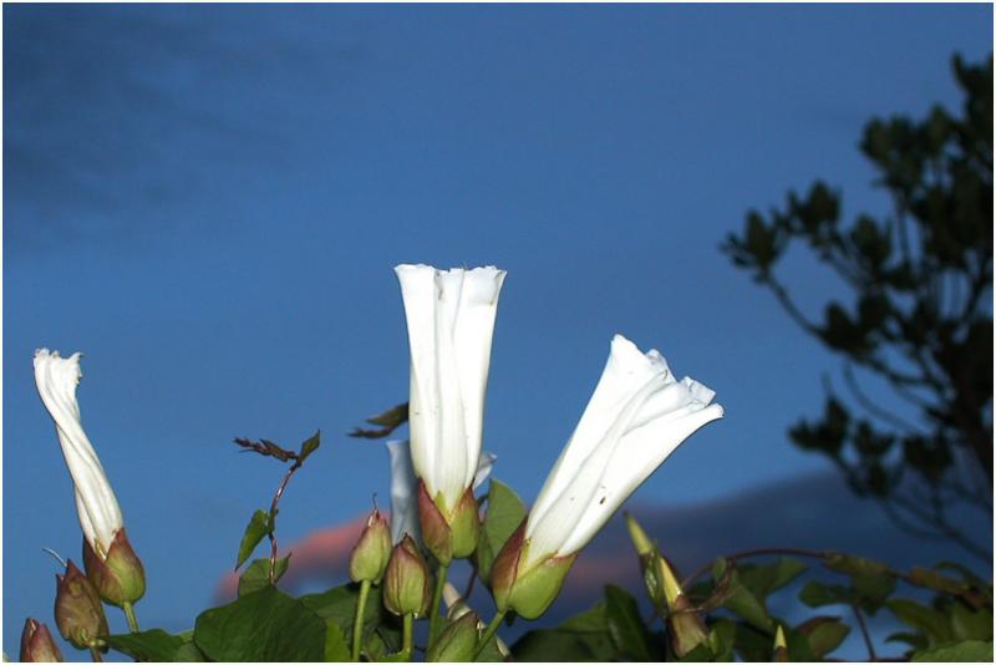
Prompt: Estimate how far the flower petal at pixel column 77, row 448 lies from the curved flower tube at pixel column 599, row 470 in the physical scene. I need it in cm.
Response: 11.3

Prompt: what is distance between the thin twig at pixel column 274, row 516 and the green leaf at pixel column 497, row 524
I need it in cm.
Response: 8.2

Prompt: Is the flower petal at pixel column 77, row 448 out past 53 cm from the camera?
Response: no

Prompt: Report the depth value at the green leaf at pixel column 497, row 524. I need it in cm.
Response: 46.6

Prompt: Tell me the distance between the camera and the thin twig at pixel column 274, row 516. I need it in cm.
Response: 39.9

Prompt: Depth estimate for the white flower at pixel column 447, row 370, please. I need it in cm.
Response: 41.4

